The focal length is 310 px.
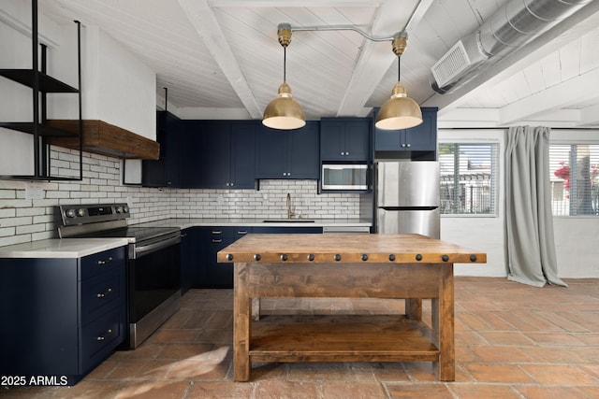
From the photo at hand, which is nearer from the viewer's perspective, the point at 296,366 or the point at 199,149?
the point at 296,366

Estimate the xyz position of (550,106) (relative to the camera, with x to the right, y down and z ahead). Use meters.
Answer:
(3.26, -1.21, 3.97)

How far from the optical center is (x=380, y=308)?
3541 mm

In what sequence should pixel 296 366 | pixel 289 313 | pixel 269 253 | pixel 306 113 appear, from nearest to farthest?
1. pixel 269 253
2. pixel 296 366
3. pixel 289 313
4. pixel 306 113

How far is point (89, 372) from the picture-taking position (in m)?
2.28

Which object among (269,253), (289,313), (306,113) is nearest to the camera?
(269,253)

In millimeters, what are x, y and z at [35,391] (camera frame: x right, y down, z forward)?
(-1762, 1285, 2039)

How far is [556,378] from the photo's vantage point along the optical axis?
221 centimetres

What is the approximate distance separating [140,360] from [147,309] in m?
0.47

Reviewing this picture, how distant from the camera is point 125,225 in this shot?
3457 mm

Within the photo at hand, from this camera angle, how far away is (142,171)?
380 centimetres

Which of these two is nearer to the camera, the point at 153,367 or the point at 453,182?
the point at 153,367

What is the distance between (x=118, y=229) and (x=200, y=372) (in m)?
1.81

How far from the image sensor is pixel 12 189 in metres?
2.24

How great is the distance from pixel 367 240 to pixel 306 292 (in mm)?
730

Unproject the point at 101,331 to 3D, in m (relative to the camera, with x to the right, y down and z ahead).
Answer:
(-1.48, 0.99, 2.29)

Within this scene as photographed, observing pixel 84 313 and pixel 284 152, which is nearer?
pixel 84 313

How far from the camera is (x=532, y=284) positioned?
4.56 m

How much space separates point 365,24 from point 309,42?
20.8 inches

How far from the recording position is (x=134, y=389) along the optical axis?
2.09m

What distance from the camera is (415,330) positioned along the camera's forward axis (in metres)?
2.53

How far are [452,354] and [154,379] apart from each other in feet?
7.02

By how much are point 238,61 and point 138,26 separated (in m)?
0.89
